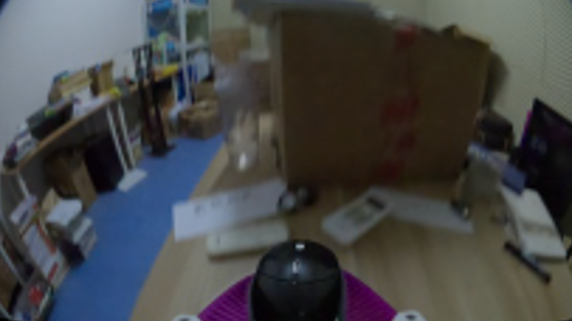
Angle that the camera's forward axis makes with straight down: 62 deg
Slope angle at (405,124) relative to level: 88 deg
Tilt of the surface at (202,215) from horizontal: 1 deg
